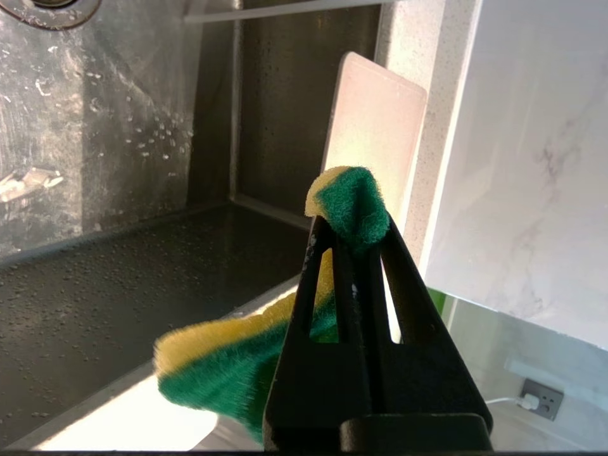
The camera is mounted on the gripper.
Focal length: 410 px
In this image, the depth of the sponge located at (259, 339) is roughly 13 cm.
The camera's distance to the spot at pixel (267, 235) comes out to 53 cm.
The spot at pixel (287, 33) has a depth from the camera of 52 cm.
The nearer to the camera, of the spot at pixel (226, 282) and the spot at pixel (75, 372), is the spot at pixel (75, 372).
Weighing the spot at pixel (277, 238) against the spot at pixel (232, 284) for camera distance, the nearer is the spot at pixel (232, 284).
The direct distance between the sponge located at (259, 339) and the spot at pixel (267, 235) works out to 40 cm.
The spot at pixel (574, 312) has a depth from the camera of 58 cm.
